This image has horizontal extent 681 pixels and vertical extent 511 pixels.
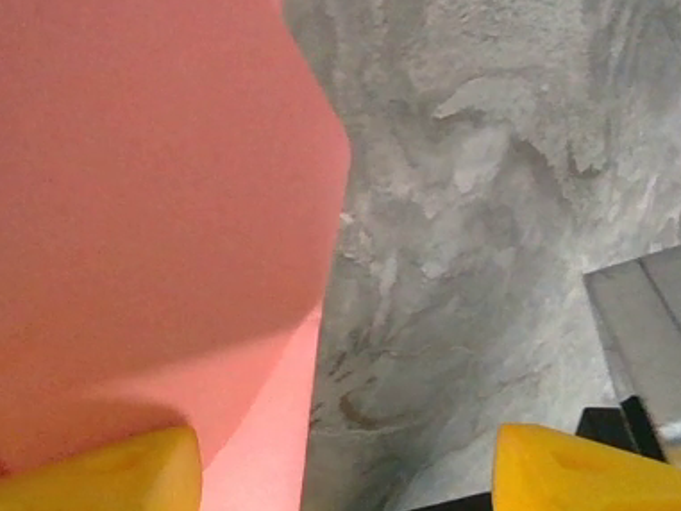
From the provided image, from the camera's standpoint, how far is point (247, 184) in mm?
91

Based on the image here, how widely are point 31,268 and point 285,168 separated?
38 mm

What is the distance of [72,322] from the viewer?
7.7cm

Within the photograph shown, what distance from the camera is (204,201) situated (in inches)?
3.37

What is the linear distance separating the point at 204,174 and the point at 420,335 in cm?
9.2

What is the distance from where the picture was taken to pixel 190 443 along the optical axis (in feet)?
0.29

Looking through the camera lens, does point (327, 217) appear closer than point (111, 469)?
No

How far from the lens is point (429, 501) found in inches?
8.30

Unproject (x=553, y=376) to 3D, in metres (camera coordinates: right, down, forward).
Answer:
(0.082, 0.046, 0.275)

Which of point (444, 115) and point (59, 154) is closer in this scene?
point (59, 154)

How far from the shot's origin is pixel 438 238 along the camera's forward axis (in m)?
0.15

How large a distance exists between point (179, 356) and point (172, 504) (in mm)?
18

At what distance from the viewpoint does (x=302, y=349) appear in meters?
0.12

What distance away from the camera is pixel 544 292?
0.23 metres

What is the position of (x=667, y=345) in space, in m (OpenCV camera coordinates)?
(0.051, 0.014, 0.110)

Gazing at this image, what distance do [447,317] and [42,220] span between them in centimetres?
12.0

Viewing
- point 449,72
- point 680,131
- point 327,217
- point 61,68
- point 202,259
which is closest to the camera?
point 61,68

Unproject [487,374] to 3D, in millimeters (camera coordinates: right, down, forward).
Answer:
(44, 35, 213)

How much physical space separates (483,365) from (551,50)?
0.09 m

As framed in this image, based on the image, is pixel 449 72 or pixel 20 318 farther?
pixel 449 72

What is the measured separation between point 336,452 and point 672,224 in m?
0.28

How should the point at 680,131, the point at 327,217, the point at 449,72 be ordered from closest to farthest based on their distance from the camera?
the point at 327,217, the point at 449,72, the point at 680,131

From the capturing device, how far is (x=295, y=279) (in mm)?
107
